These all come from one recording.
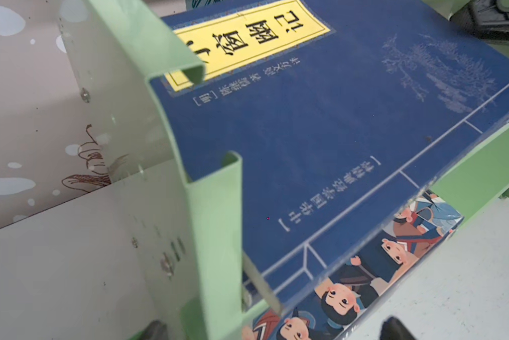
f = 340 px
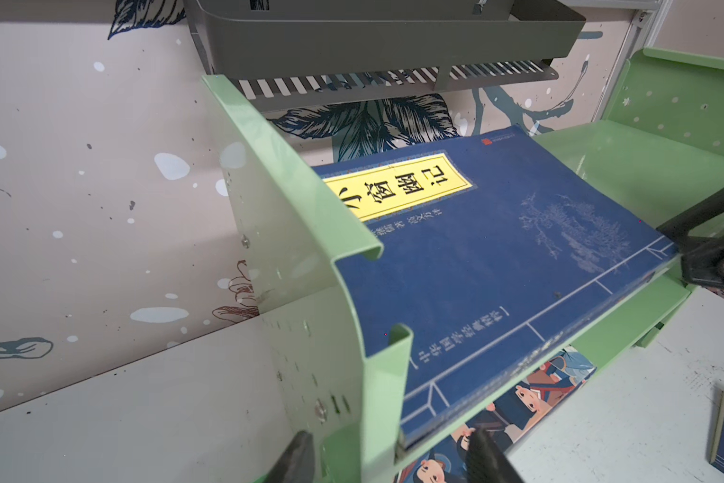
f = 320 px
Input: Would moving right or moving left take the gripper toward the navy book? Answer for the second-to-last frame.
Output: Right
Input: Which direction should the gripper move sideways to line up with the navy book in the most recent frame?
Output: Right
